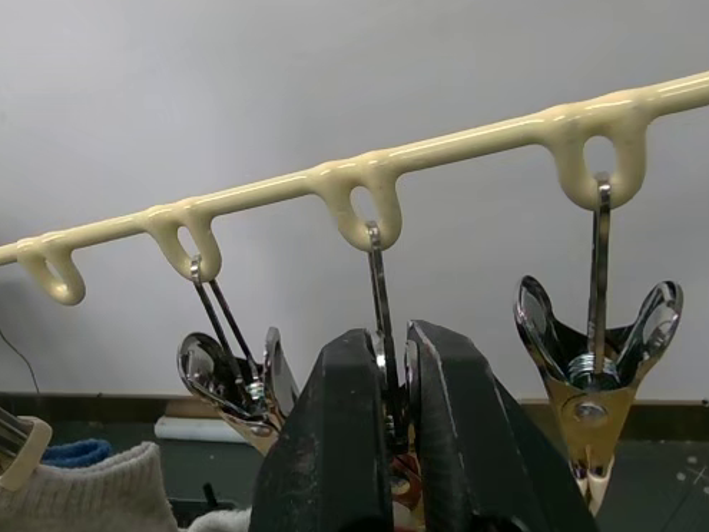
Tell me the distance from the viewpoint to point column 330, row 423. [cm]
7.1 centimetres
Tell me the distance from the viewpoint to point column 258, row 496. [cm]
6.6 centimetres
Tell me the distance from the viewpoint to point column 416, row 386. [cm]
9.5 centimetres
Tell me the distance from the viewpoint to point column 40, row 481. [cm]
16.1 centimetres
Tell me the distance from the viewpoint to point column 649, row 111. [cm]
10.8 centimetres
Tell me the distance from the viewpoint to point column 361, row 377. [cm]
8.0 centimetres
